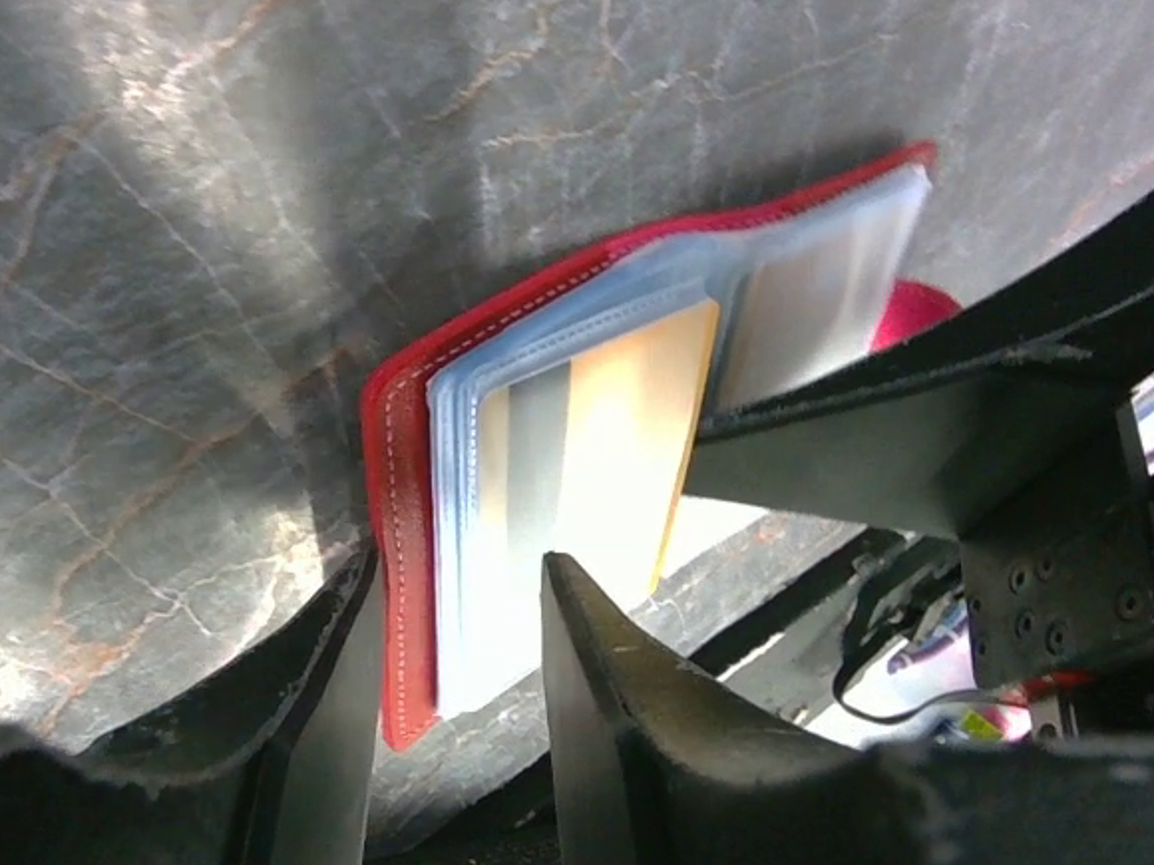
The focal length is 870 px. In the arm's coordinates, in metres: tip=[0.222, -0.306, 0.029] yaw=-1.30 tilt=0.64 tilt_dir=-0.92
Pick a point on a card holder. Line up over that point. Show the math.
Card holder: pixel (392, 400)
Going straight down, the gripper lands at: (433, 540)
Gap right in the picture ≈ -0.002 m
Gap up in the picture ≈ 0.026 m
Picture right, in the arm's axes = (cos(yaw), sin(yaw)) = (cos(-1.30), sin(-1.30)) = (0.267, -0.964)
Picture up, in the arm's axes = (-sin(yaw), cos(yaw)) = (0.964, 0.267)
Move = gap right × picture right + gap up × picture up = -0.002 × (0.267, -0.964) + 0.026 × (0.964, 0.267) = (0.025, 0.009) m
Goal = tip + move = (0.222, -0.306) + (0.025, 0.009) = (0.247, -0.297) m
Distance to move = √(0.025² + 0.009²) = 0.027 m
Lined up before moving (within 0.02 m)? 0.027 ≥ 0.02, so no
